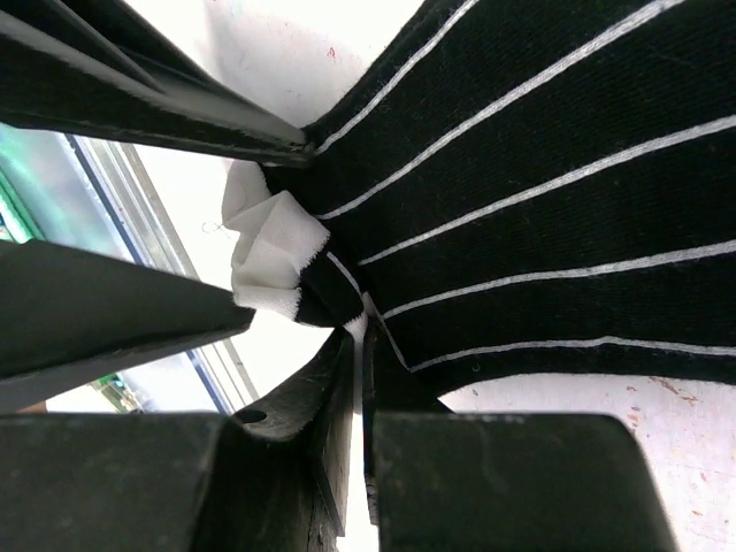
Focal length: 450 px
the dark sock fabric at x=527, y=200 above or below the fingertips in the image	above
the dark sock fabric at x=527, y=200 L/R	right
